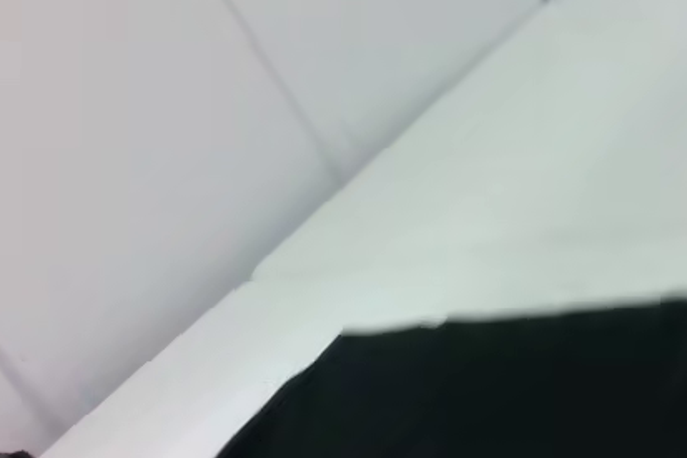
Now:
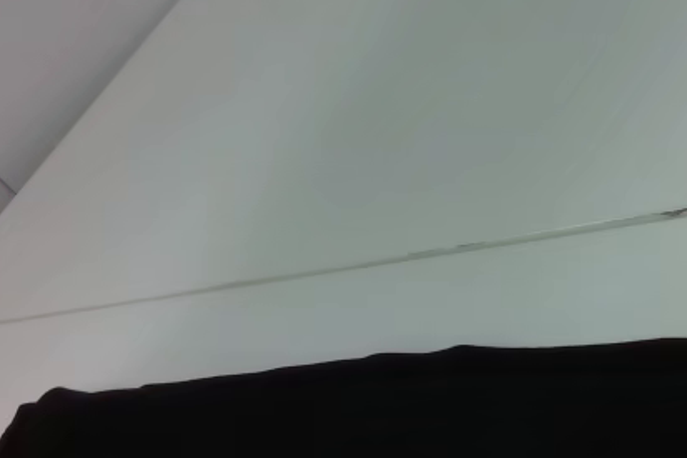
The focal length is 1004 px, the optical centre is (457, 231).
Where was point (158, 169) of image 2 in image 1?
[475, 164]
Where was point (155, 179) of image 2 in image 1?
[472, 170]
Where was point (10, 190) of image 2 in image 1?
[340, 182]
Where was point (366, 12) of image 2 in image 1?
[677, 48]
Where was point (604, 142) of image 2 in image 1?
out of view
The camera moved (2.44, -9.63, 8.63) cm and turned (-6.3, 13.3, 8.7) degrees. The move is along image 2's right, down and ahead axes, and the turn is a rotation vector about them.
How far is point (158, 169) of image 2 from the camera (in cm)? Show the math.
Same point in image 1: (475, 164)
Lens distortion: small
With the camera's turn undone = (475, 164) rotated by (6.3, -13.3, -8.7) degrees = (218, 65)
Shift in y = 65 - 169 = -104 px
Pixels from centre = 65 - 231 = -166 px
Depth = (focal length · move down - pixels from centre · move ahead) / shift = (1004 · (-9.63) - (-166) · 8.63) / (-104) = (-9668.52 - (-1432.58)) / (-104) = -8235.94 / (-104) = 79.2 cm
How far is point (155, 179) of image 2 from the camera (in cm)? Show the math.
Same point in image 1: (472, 170)
Lens distortion: small
With the camera's turn undone = (472, 170) rotated by (6.3, -13.3, -8.7) degrees = (216, 72)
Shift in y = 72 - 179 = -107 px
Pixels from centre = 72 - 231 = -159 px
Depth = (focal length · move down - pixels from centre · move ahead) / shift = (1004 · (-9.63) - (-159) · 8.63) / (-107) = (-9668.52 - (-1372.17)) / (-107) = -8296.35 / (-107) = 77.5 cm
